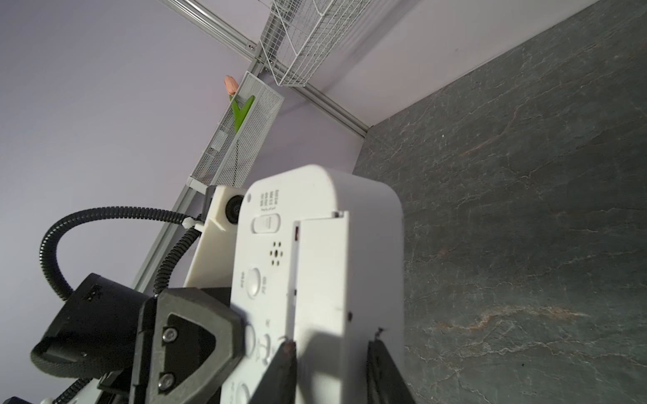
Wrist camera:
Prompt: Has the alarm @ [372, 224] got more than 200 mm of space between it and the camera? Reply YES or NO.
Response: NO

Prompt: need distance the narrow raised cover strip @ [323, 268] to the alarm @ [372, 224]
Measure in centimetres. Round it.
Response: About 2 cm

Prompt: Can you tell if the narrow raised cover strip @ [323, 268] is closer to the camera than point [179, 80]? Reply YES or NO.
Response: YES

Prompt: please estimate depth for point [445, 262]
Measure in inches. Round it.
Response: About 16 in

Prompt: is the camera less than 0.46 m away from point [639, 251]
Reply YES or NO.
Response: YES

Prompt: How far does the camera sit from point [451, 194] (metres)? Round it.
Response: About 0.46 m

